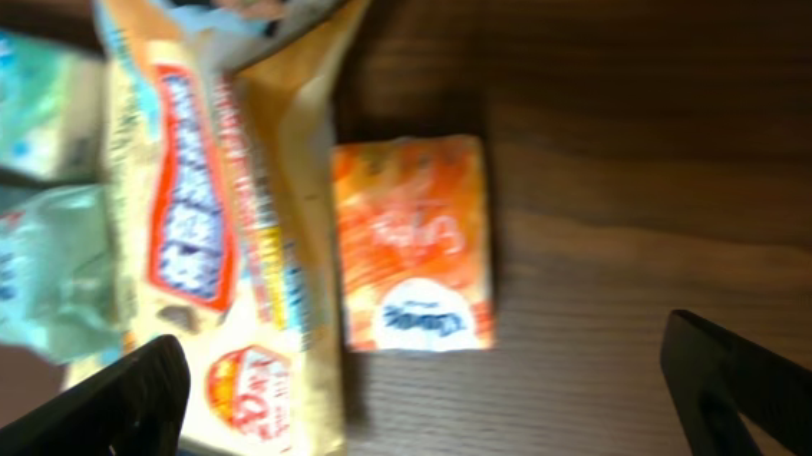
Sweeping your eyes left to right across the picture, which one do you see second, the orange pack or the pale teal wipes pouch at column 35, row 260?
The orange pack
In the camera view, which side of the pale teal wipes pouch, right or left, faces away from the gripper?
Left
